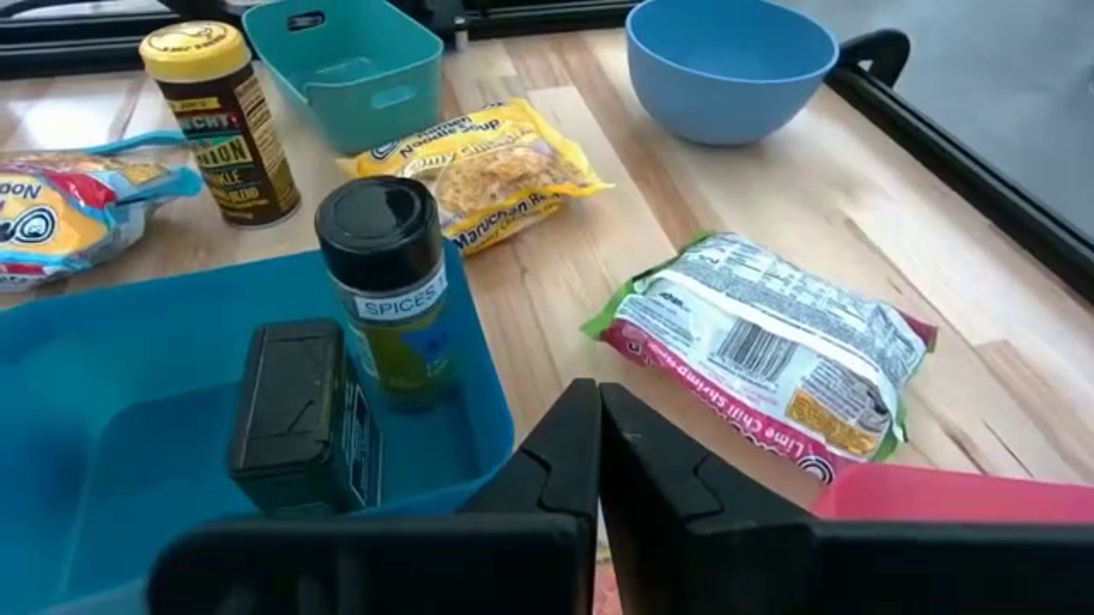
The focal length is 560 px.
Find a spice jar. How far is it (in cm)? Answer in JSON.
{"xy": [378, 221], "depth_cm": 19.9}
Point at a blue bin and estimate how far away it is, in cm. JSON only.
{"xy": [123, 356], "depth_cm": 24.8}
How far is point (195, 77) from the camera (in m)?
0.276
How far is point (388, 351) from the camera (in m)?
0.230
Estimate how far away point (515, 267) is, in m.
0.336
